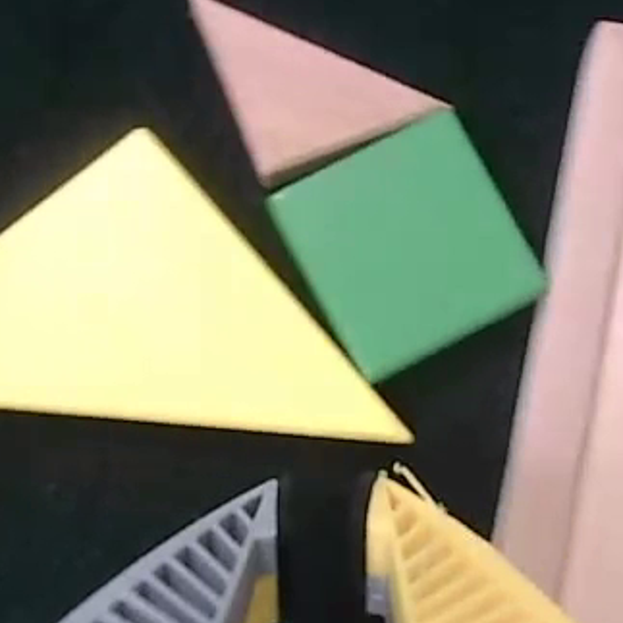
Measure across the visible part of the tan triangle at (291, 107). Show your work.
Real size ≈ 2.8 cm
Endpoints: (261, 176), (318, 47)
Size in pixels = sqrt((318 - 261)^2 + (176 - 47)^2) = 141 px
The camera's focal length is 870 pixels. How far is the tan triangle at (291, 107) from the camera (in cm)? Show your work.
Depth = focal length * real size / size in pixels = 870 * 2.8 / 141 = 17.3 cm
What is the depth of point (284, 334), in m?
0.157
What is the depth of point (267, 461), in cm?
15.5
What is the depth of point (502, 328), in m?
0.161
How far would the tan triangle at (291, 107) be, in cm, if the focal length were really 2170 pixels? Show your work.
Depth = focal length * real size / size in pixels = 2170 * 2.8 / 141 = 43.1 cm
